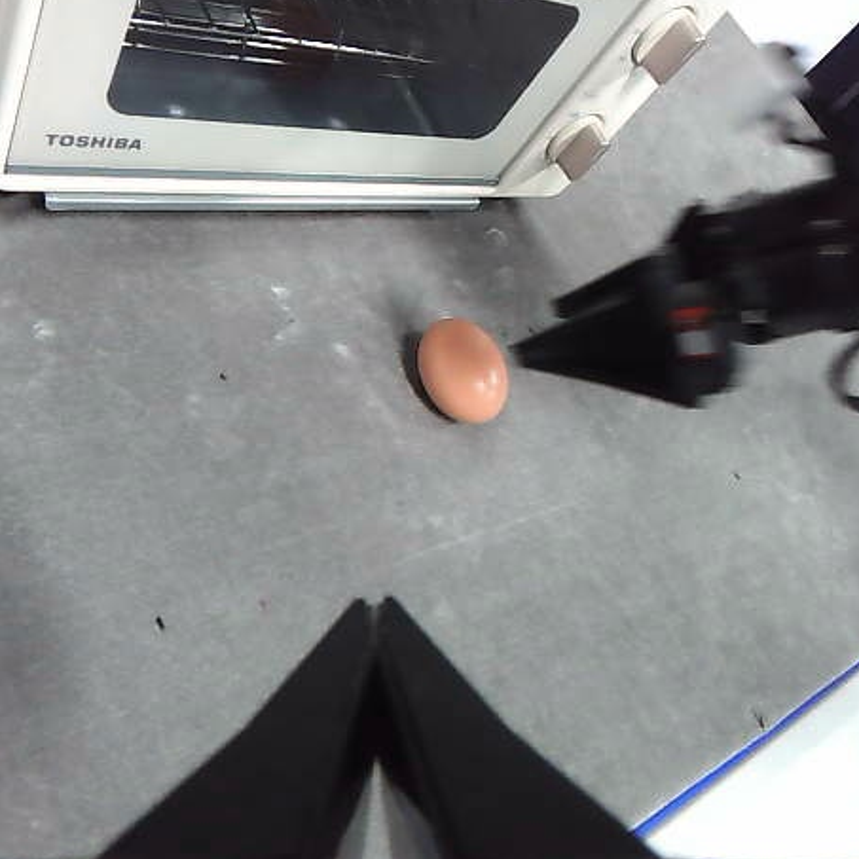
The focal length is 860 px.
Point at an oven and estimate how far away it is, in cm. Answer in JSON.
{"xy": [42, 73], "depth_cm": 32.5}
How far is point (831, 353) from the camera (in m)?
0.715
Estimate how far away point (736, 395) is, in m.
0.611
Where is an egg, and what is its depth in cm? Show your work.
Pixel: (461, 368)
Endpoints: (418, 370), (507, 370)
Size in the image = 507 - 418 = 89 px
Physical size ≈ 4.9 cm
Distance from the camera = focal length · physical size / size in the image = 860 · 4.9 / 89 = 47.3 cm
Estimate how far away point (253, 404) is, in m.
0.405
